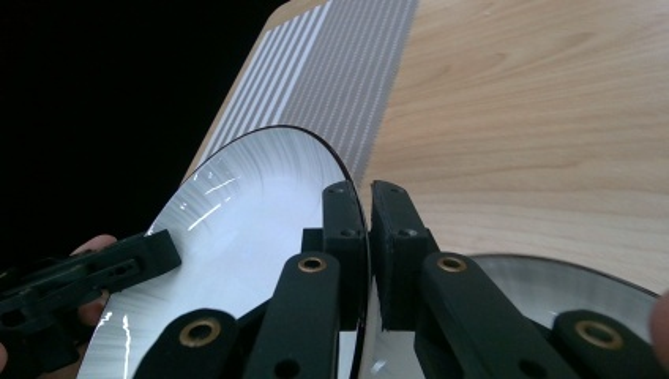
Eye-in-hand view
The z-distance from the camera to the surface at (518,59) is 23.7cm.
Out of the surface at (317,38) and the surface at (109,326), the one further from the camera is the surface at (317,38).
Of the surface at (292,190) and the surface at (302,125), the one in front from the camera's view is the surface at (292,190).
The camera is separated from the surface at (516,70) by 23.4cm.
